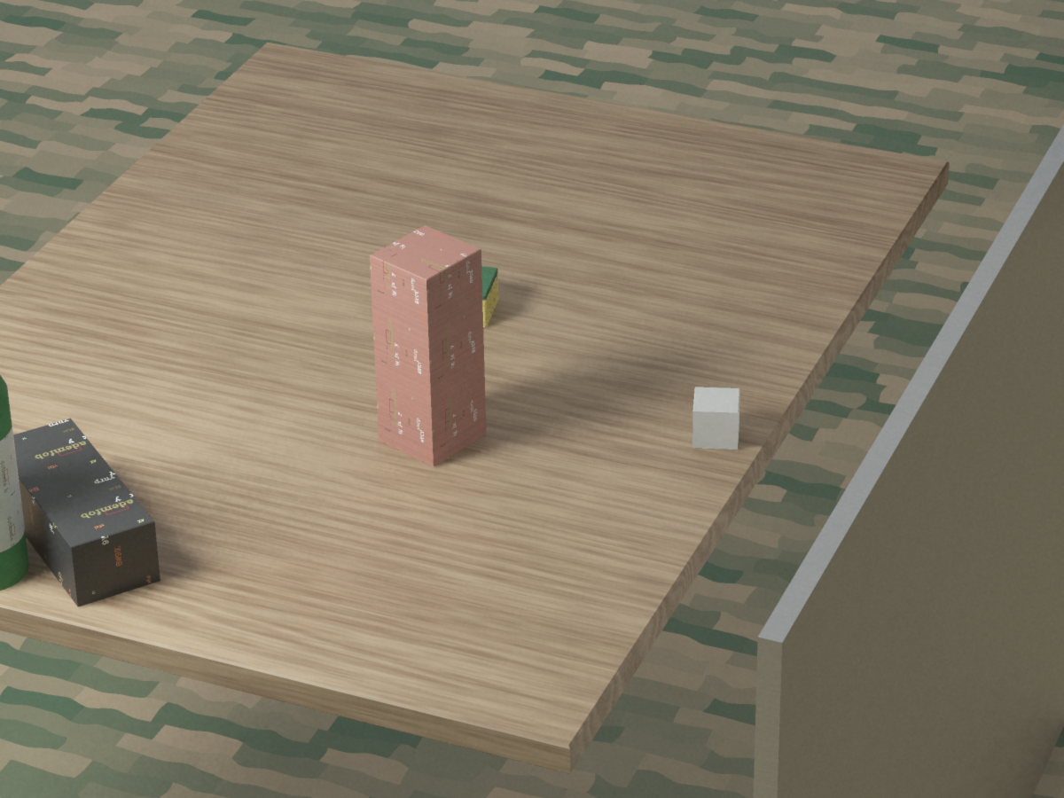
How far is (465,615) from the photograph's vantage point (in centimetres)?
278.5

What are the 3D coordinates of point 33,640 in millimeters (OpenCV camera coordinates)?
(-621, 301, 3977)

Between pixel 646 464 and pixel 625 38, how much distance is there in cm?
250.4

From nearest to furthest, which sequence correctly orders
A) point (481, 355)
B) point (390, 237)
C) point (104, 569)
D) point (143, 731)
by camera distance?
point (104, 569) → point (481, 355) → point (390, 237) → point (143, 731)

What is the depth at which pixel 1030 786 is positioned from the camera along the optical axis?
366.7 cm

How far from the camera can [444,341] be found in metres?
2.928

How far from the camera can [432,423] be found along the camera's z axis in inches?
116.44

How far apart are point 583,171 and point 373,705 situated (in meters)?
0.949

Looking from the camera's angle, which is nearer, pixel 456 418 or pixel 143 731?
pixel 456 418

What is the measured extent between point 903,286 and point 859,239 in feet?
4.461

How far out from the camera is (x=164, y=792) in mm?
3722

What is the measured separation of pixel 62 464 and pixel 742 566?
4.602 ft

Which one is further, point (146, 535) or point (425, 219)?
point (425, 219)

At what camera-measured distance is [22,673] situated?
12.861ft

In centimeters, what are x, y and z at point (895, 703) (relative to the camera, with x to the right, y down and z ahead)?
(33.1, 27.7, 290.1)

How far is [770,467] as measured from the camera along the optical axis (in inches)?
168.54

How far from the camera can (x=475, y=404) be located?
3.000 meters

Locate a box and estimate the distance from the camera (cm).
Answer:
(82, 515), 280.9 cm
